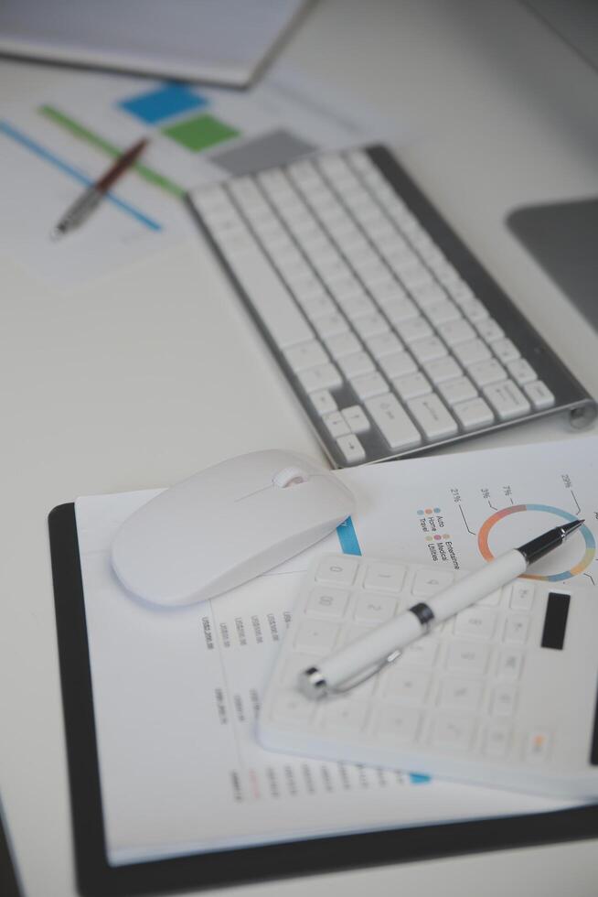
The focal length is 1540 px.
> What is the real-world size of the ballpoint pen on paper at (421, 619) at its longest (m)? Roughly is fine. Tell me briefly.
Looks like 0.13 m.
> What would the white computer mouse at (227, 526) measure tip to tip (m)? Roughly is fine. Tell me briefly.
It measures roughly 0.10 m.
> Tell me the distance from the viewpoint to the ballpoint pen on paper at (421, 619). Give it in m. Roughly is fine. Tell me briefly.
I'd say 0.62 m.
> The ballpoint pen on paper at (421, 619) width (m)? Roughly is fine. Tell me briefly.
It's about 0.01 m across.
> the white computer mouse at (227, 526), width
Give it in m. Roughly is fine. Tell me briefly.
Best guess: 0.05 m.
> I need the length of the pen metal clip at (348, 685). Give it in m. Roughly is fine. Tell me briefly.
Estimated 0.04 m.
